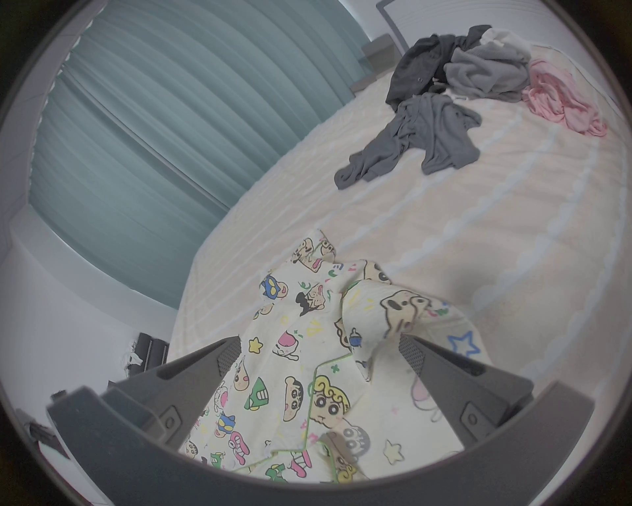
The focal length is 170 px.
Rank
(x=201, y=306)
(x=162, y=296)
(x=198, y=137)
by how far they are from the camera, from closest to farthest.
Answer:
1. (x=201, y=306)
2. (x=198, y=137)
3. (x=162, y=296)

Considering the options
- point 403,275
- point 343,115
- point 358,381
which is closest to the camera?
point 358,381

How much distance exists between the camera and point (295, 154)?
0.717 meters

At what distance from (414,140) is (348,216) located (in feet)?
0.620

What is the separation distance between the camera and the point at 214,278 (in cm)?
55.1

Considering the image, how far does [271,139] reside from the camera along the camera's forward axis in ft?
3.456

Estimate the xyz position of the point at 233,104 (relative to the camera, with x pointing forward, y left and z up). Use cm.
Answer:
(83.0, 53.7, 97.4)

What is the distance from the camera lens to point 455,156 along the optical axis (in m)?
0.173

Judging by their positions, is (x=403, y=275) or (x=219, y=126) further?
(x=219, y=126)

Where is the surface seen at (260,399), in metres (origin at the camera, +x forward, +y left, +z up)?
(0.179, 0.074, -0.194)

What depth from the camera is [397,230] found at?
198 millimetres

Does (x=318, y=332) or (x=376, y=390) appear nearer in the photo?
(x=376, y=390)

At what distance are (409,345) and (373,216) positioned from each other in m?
0.192

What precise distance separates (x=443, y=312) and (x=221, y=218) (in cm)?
154.4

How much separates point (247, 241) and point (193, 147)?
1.042 metres

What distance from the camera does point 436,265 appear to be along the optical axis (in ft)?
0.487

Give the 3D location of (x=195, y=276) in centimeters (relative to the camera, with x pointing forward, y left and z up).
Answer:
(80.4, 65.4, -12.3)

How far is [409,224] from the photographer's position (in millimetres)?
191

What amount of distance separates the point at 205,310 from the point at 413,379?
565mm

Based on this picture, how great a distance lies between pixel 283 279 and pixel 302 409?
0.552ft

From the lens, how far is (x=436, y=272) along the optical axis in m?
0.145

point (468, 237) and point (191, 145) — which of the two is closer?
point (468, 237)

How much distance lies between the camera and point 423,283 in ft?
0.486
